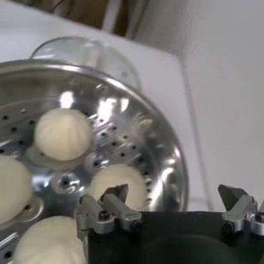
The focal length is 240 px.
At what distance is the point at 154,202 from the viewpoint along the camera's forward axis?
0.338 meters

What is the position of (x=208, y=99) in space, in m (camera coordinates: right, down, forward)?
(0.213, -0.091, 0.651)

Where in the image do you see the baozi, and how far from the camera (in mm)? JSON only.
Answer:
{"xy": [63, 134], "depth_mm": 326}

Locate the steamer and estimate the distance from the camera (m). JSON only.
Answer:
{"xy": [168, 154], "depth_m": 0.334}

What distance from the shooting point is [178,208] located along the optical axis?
28.4 centimetres

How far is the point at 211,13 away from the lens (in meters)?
0.707

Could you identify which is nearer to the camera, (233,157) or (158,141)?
(158,141)

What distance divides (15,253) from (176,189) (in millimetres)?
186

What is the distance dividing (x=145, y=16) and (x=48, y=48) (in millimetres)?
916

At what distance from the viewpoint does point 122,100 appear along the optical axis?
0.385 metres

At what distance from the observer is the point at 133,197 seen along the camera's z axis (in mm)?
302

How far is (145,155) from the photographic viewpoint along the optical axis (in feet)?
1.254

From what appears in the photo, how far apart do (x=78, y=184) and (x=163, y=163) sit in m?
0.119

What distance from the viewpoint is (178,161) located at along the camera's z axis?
0.316m

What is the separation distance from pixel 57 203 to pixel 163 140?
0.529 ft

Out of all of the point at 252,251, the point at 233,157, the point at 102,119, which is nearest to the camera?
the point at 252,251

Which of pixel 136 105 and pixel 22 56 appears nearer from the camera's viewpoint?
pixel 136 105

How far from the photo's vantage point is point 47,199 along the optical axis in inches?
12.19

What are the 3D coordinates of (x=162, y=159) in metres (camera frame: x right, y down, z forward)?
(0.045, 0.040, 0.345)
